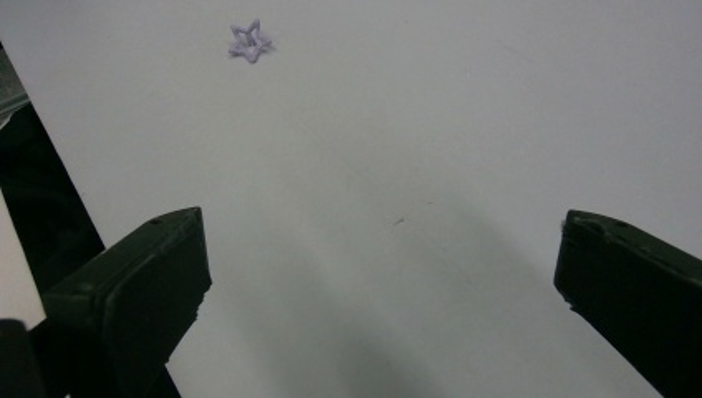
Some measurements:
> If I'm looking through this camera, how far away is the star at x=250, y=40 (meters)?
0.25 m
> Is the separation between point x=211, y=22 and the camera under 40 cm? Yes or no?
yes
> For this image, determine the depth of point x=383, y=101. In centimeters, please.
22 cm
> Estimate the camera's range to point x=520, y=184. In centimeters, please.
19 cm
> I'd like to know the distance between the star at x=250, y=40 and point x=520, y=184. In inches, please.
8 in
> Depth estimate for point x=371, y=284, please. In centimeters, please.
17 cm
